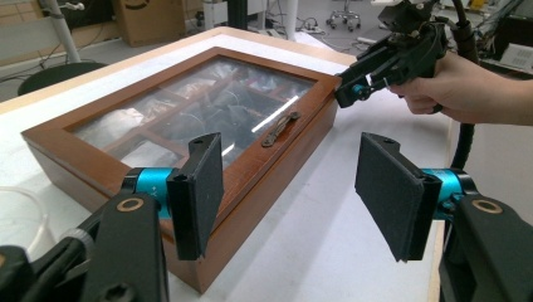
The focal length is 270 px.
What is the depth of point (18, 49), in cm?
143.4
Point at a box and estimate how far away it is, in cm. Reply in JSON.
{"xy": [150, 20], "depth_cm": 236.3}
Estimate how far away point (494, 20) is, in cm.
223.5
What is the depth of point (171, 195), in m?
0.077
